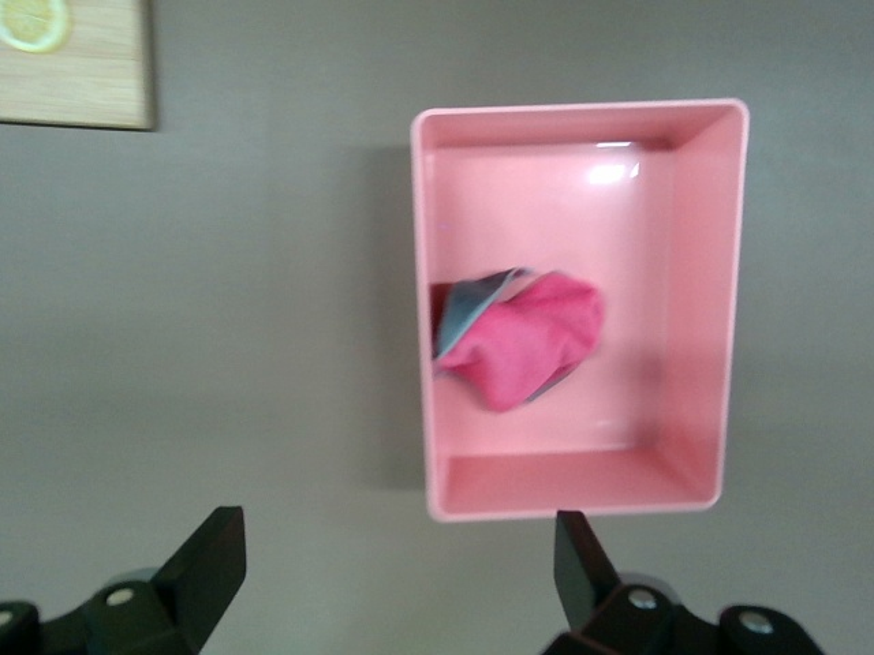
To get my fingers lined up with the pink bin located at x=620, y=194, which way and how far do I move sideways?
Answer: right 0.179m
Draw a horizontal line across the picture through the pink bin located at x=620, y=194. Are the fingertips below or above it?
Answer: below
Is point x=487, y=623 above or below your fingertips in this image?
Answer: below
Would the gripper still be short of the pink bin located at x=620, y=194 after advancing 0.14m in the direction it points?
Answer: yes
